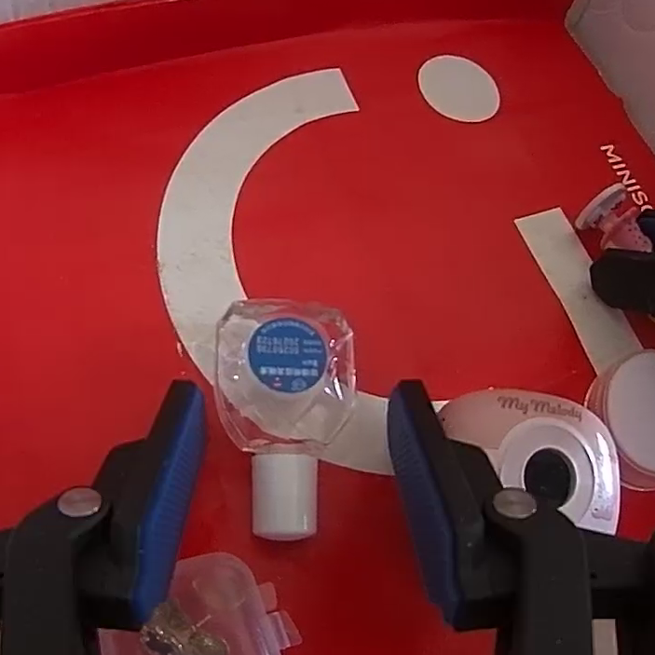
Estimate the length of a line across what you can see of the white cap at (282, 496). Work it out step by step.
True span ~ 1.3 cm
Edges: (252, 496), (316, 496)
Span in pixels = 316 - 252 = 64 px
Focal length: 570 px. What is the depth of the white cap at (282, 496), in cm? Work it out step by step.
Distance from the camera = focal length * true span / span in pixels = 570 * 1.3 / 64 = 11.6 cm
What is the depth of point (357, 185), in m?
0.175
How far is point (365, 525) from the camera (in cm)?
12.3
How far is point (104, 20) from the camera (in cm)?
16.4
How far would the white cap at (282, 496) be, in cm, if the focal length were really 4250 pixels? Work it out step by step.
Distance from the camera = focal length * true span / span in pixels = 4250 * 1.3 / 64 = 86.3 cm
